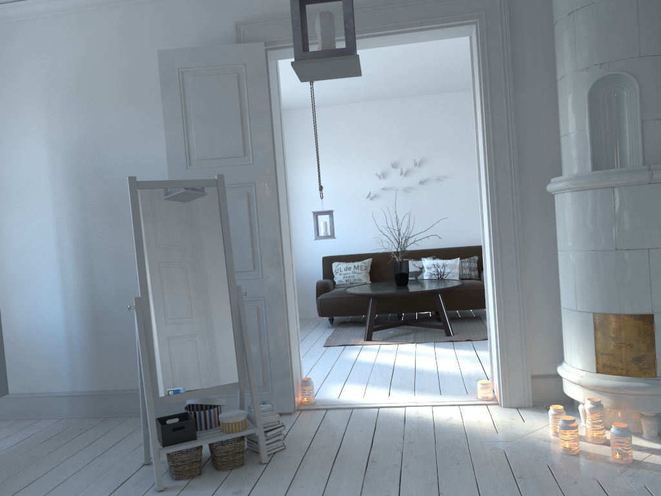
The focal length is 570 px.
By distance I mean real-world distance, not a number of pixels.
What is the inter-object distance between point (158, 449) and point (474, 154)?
5.78m

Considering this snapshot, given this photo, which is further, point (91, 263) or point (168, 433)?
point (91, 263)

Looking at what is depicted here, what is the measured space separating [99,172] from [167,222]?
4.12ft

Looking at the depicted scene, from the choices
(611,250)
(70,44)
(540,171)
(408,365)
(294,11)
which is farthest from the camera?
(408,365)

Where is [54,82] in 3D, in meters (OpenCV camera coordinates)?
(-1.86, -1.19, 3.87)

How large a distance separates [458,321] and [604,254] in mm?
3804

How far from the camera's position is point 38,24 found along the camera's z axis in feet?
12.7

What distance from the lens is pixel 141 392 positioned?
2896 millimetres

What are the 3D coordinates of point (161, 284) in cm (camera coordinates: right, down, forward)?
(-85, 13, 287)

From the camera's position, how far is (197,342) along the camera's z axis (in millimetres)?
2918

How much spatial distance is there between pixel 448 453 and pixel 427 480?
323 millimetres

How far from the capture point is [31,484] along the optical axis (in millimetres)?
2868

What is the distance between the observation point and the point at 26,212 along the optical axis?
156 inches

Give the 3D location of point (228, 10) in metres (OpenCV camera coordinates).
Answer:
(-0.65, -1.58, 3.66)

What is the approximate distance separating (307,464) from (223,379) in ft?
1.98

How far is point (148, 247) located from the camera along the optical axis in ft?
9.37

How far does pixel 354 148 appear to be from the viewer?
7.55 metres

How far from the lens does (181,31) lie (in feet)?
12.2

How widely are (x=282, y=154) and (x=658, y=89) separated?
2191mm

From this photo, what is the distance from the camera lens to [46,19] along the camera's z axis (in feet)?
12.6

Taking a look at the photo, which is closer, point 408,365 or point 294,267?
point 294,267

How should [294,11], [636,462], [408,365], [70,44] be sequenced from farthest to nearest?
[408,365] > [70,44] > [636,462] > [294,11]

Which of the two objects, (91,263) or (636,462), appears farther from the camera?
(91,263)
